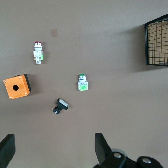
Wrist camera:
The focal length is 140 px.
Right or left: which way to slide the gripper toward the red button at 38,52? left
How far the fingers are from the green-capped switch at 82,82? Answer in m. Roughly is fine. 0.39m
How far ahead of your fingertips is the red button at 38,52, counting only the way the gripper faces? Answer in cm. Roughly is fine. 35cm
